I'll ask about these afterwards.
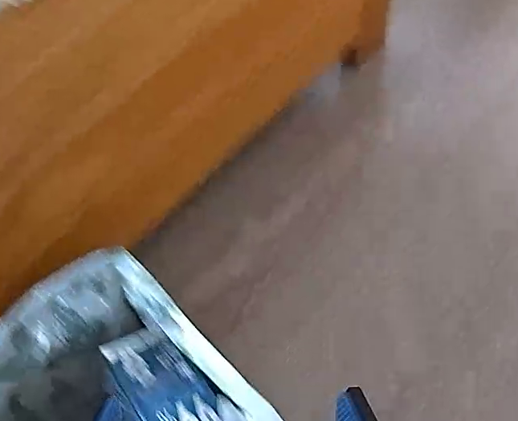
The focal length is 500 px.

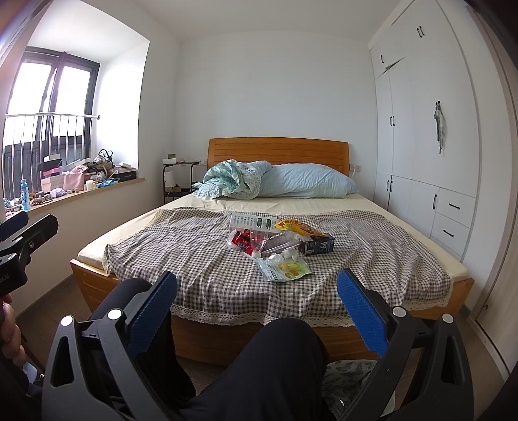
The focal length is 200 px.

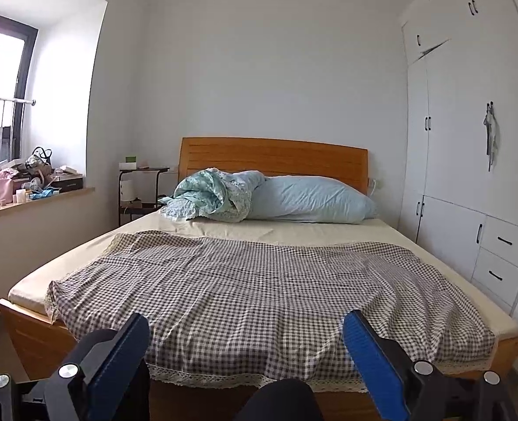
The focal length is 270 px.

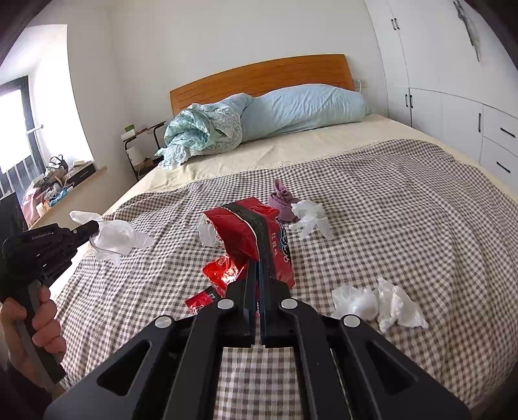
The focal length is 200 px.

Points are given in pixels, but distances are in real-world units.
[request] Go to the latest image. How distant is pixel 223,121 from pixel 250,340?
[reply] Around 41.6 in, point to point.
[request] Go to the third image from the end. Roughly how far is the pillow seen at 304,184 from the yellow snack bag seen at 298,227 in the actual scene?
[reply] They're about 42.8 in apart.
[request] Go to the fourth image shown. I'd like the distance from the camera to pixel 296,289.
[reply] Looks like 11.3 in.
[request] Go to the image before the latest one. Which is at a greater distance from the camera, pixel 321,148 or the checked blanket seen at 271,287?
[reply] Pixel 321,148 sits farther back.
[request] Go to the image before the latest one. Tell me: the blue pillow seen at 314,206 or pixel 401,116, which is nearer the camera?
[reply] That would be the blue pillow seen at 314,206.
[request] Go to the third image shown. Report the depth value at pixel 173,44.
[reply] Depth: 90.3 in.
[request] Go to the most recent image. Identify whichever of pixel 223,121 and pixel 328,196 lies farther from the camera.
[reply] Pixel 223,121 lies farther out.
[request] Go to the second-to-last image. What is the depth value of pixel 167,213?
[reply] Depth: 66.5 in.
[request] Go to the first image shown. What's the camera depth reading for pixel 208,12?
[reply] Looks like 15.9 in.
